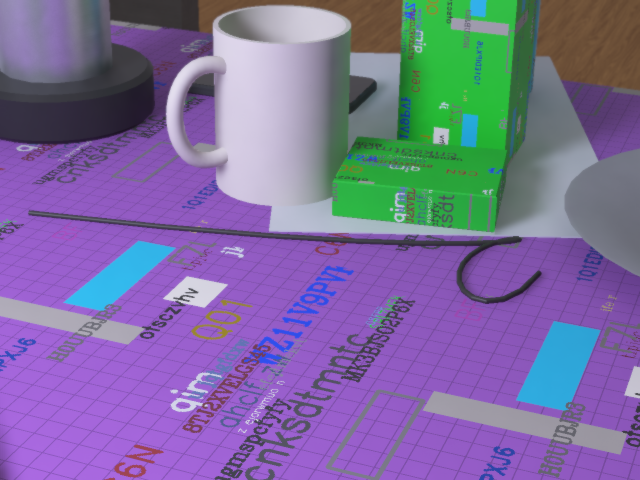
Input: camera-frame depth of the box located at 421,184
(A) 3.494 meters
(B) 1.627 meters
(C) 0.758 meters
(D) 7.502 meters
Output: (C) 0.758 meters
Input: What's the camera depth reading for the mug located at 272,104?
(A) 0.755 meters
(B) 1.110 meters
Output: (A) 0.755 meters
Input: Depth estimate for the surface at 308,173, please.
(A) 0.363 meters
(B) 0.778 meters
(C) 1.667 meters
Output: (B) 0.778 meters
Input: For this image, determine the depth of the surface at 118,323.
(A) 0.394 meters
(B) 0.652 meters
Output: (B) 0.652 meters
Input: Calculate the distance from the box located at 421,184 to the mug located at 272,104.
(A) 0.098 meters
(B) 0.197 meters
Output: (A) 0.098 meters
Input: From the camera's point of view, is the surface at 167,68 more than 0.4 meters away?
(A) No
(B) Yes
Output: (B) Yes
